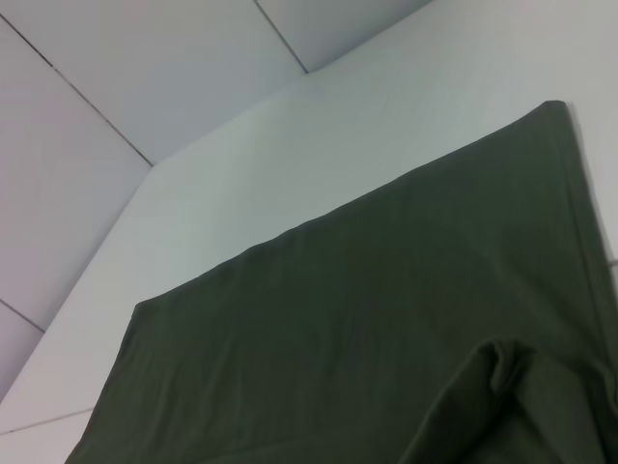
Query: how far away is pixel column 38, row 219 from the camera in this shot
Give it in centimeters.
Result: 91.7
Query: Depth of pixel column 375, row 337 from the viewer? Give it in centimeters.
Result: 42.3
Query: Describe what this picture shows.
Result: A dark green piece of cloth, bunched up near one corner, lies on a white surface next to pale panels with dark seams.
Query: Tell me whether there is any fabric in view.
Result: Yes, there is a piece of dark fabric in view.
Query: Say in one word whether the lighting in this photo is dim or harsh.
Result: Dim
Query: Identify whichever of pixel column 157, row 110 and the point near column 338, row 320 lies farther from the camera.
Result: pixel column 157, row 110
